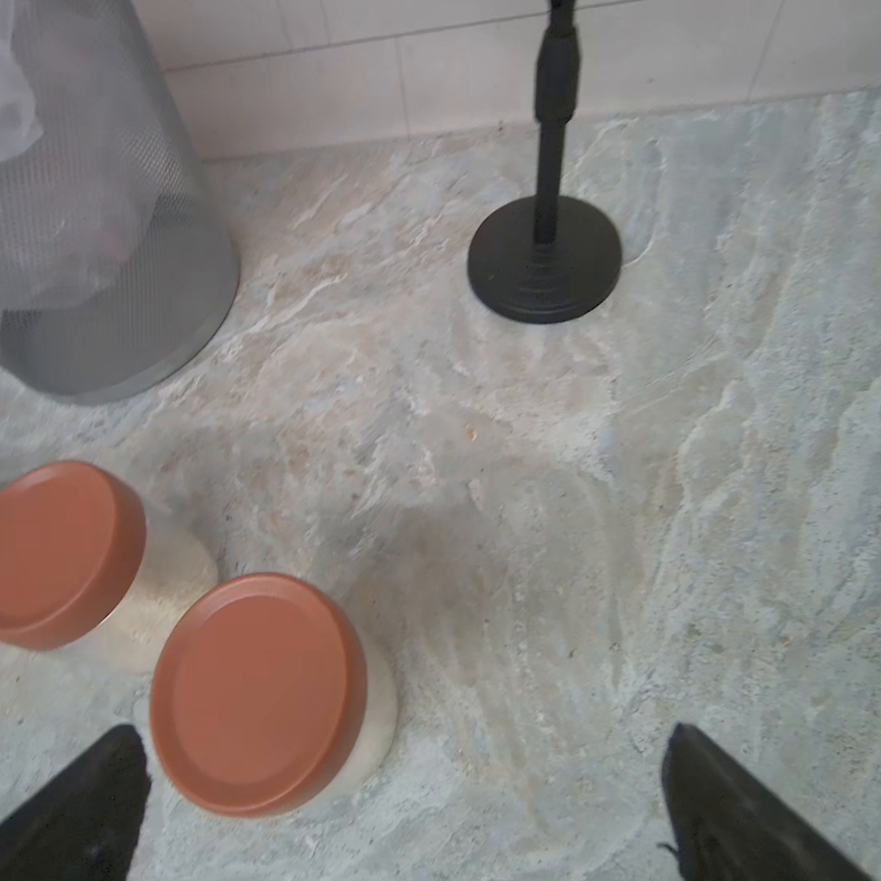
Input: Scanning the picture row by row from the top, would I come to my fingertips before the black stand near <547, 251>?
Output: no
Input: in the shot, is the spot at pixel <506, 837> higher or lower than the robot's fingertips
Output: lower
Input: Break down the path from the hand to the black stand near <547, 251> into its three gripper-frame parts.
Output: 0.109 meters right, then 0.033 meters up, then 0.350 meters forward
